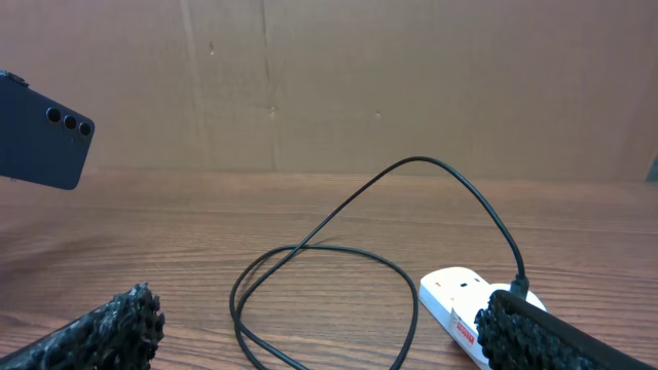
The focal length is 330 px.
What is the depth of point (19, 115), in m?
0.270
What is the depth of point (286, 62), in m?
0.569
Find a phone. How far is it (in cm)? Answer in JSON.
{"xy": [46, 132], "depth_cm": 29.3}
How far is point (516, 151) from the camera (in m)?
0.582
